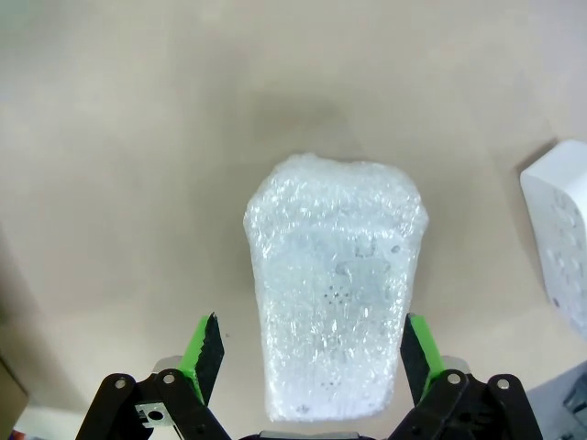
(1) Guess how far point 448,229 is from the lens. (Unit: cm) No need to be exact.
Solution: 20 cm, roughly.
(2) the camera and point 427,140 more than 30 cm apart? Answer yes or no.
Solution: No
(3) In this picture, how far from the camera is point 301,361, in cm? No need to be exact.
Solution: 17 cm or so.
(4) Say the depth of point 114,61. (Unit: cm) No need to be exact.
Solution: It's about 16 cm away.
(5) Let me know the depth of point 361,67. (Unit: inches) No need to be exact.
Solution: 6 in from the camera.
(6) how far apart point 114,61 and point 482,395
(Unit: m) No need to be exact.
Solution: Looks like 0.24 m.
